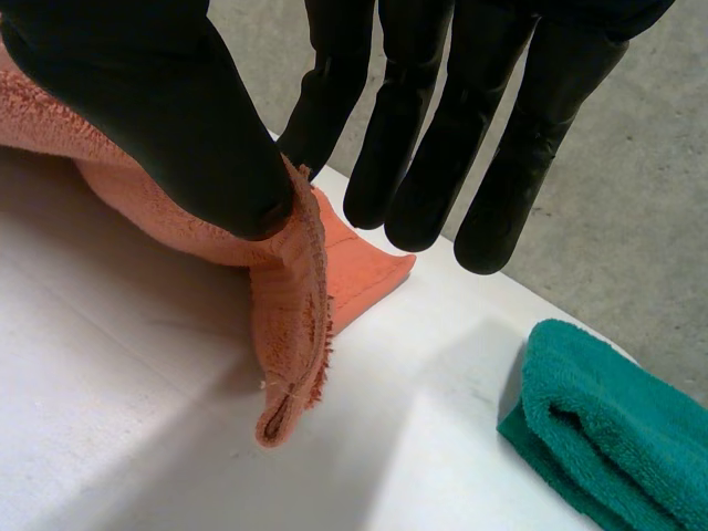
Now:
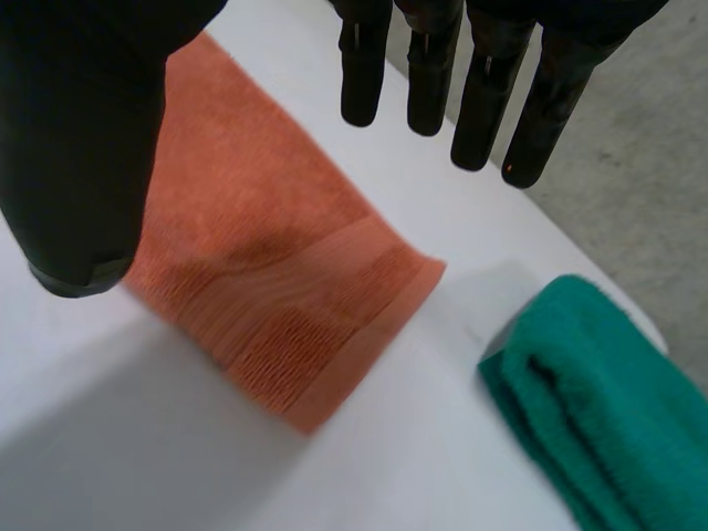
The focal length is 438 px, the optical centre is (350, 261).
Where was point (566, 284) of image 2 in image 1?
[549, 329]
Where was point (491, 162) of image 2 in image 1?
[443, 235]
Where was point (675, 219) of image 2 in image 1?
[611, 251]
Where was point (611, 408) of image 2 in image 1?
[640, 436]
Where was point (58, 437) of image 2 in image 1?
out of view
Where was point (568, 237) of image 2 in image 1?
[525, 287]
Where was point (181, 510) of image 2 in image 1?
out of view
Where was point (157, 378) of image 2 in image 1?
[205, 520]
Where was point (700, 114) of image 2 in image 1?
[601, 161]
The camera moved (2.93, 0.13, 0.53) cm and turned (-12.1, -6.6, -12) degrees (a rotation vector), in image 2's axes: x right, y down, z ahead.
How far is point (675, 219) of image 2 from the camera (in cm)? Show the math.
Same point in image 1: (611, 251)
Lens distortion: small
Without the rotation = (611, 251) rotated by (12.1, 6.6, 12) degrees = (695, 219)
Parallax in x = 695 - 675 = 20 px
Pixels from centre = 695 - 350 = 345 px
Depth = (focal length × move right - pixels from centre × move ahead) / parallax = (438 × 2.93 - 345 × 0.53) / 20 = (1283.34 - 182.85) / 20 = 1100.49 / 20 = 55.0 cm
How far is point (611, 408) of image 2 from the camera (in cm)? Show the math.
Same point in image 1: (640, 436)
Lens distortion: small
Without the rotation = (640, 436) rotated by (12.1, 6.6, 12) degrees = (658, 406)
Parallax in x = 658 - 611 = 47 px
Pixels from centre = 658 - 350 = 308 px
Depth = (focal length × move right - pixels from centre × move ahead) / parallax = (438 × 2.93 - 308 × 0.53) / 47 = (1283.34 - 163.24) / 47 = 1120.1 / 47 = 23.8 cm
